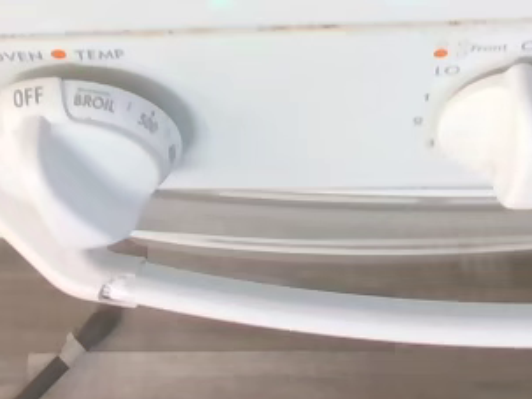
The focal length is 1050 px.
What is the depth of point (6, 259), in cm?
117.5
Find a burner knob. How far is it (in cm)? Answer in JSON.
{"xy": [527, 132], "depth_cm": 28.3}
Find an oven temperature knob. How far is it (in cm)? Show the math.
Position in the image: (67, 152)
Endpoints: (13, 88), (145, 206)
Size in the image = sqrt((145 - 13)^2 + (206 - 88)^2) = 177 px
Physical size ≈ 5.3 cm
Depth = focal length * physical size / size in the image = 1050 * 5.3 / 177 = 31.4 cm
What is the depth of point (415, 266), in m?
1.141
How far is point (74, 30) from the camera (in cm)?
28.5
